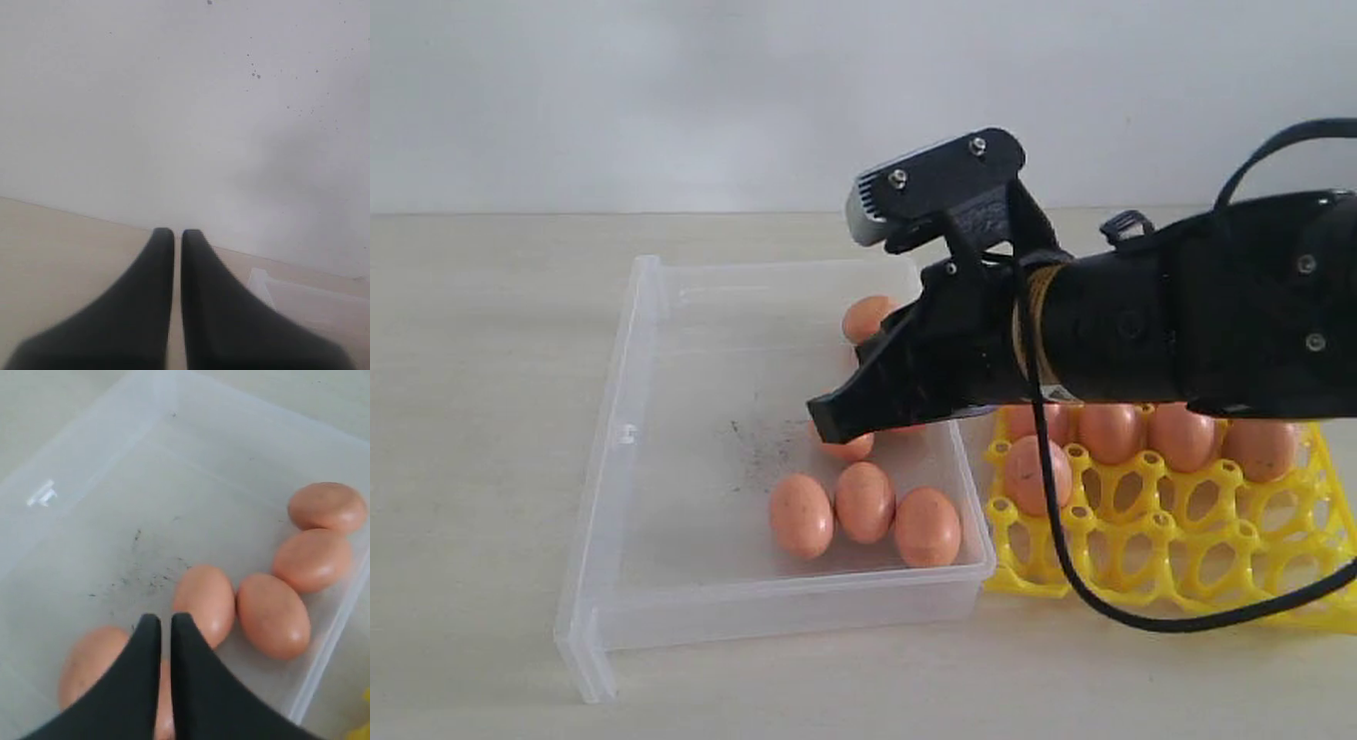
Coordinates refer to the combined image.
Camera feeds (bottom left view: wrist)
Is the gripper currently to the right of the egg located at (206, 600), so that it must move left?
Answer: No
The egg located at (206, 600) — how far ahead of the fingertips along the approach axis?
Answer: Roughly 11 centimetres ahead of the tips.
